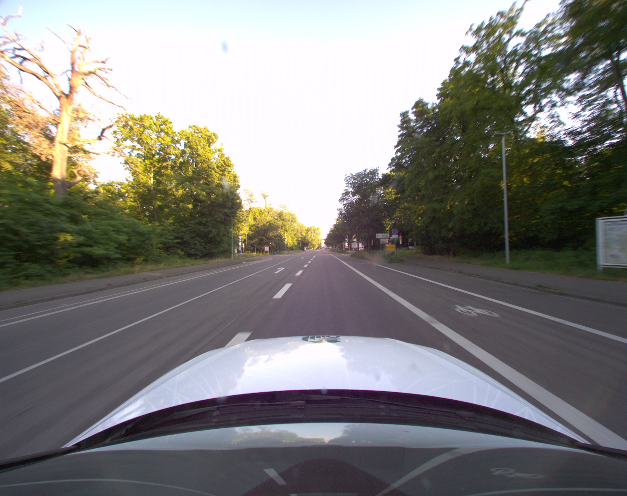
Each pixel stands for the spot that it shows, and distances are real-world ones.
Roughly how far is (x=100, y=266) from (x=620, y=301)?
85.1 ft

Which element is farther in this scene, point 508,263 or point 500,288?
point 508,263

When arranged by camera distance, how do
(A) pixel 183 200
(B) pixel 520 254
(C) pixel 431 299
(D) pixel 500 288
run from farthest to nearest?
(A) pixel 183 200 → (B) pixel 520 254 → (D) pixel 500 288 → (C) pixel 431 299

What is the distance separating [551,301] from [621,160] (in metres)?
11.7

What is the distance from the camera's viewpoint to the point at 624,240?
30.8 feet

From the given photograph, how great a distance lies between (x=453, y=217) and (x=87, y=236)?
27.0 m

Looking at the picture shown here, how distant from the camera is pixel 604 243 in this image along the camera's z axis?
986 centimetres

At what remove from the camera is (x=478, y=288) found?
9.13 meters

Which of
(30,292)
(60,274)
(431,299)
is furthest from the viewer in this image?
(60,274)

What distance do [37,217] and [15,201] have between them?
112 cm

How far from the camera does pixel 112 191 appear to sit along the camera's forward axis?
25.6 meters

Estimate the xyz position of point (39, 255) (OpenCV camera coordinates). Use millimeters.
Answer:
(-16006, 517, 13481)

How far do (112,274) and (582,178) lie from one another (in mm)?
30999

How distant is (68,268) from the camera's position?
49.1 ft

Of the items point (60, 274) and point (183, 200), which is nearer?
point (60, 274)

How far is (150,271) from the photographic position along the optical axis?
65.6 ft

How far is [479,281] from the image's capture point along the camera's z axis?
10.8 metres

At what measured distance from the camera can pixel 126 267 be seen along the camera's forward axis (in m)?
19.4

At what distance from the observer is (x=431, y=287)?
914 cm

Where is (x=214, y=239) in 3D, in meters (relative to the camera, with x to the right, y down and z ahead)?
(-14.70, -1.01, 33.32)

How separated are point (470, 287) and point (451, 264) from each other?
9827 millimetres

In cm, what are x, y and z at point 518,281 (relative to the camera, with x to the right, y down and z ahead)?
(861, 148, 1007)

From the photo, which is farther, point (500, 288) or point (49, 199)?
point (49, 199)
